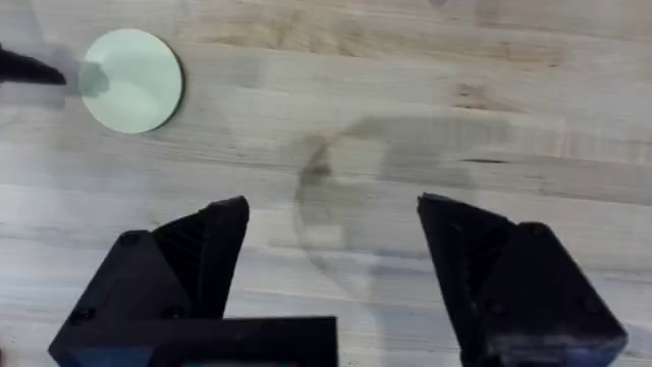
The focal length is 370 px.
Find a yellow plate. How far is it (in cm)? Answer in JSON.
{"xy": [130, 80], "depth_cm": 42.2}
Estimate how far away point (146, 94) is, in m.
0.422
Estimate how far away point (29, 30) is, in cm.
42.0
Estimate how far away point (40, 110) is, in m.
0.427
